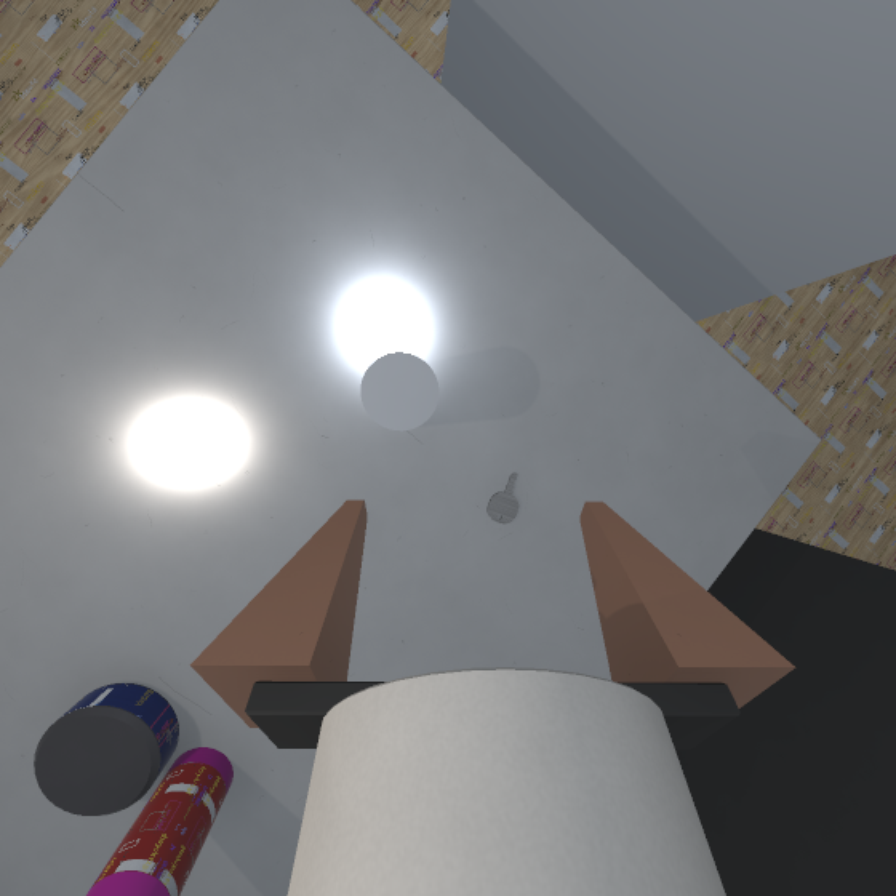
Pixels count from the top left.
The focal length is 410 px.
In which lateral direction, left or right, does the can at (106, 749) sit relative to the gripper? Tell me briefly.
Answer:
Left.
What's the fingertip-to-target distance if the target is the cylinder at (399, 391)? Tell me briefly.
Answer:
Looks like 14.0 centimeters.
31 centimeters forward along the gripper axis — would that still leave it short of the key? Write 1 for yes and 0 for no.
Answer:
0
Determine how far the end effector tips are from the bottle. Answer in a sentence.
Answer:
That's about 33.6 centimeters.
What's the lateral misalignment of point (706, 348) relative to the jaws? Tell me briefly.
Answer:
About 22.5 centimeters to the right, I think.
